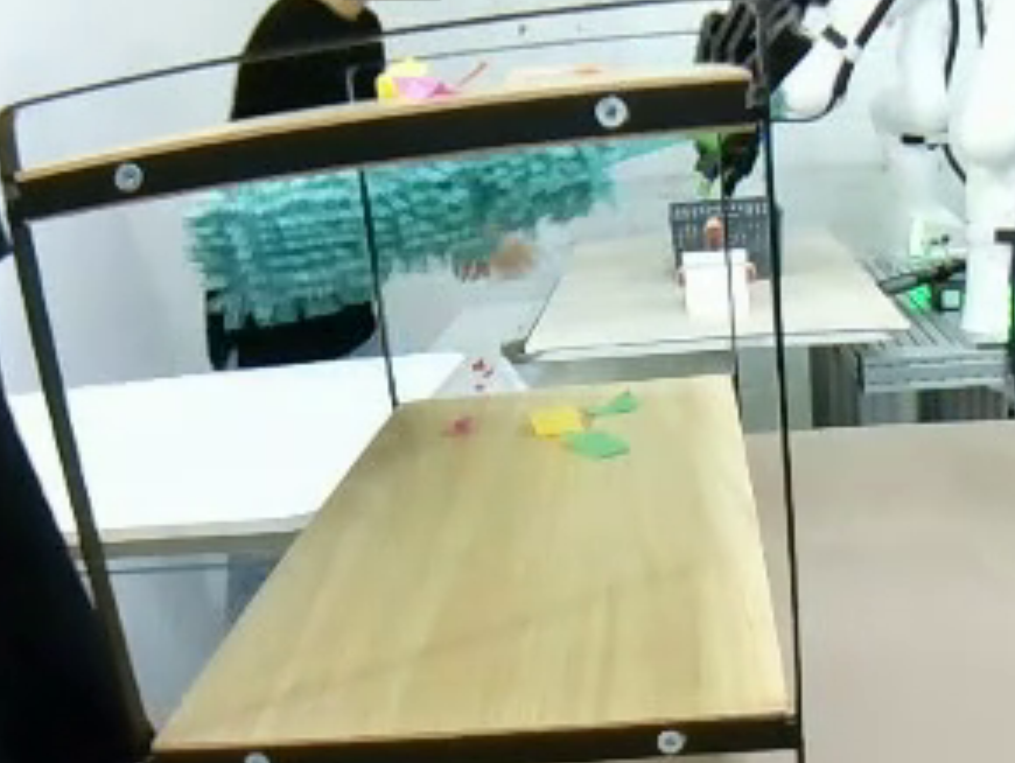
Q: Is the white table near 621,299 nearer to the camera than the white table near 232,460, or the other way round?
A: the white table near 232,460
